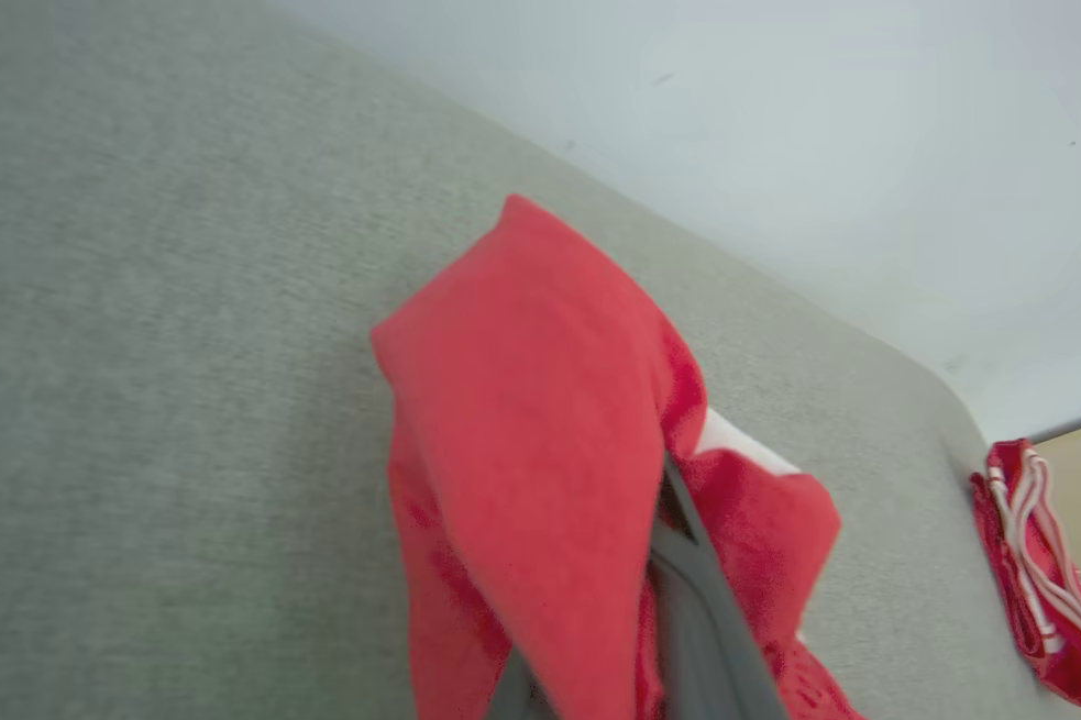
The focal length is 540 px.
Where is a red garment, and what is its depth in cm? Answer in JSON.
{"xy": [1045, 595], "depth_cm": 35.5}
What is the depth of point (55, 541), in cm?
9.7
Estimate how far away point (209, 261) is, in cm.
14.2
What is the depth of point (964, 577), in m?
0.35
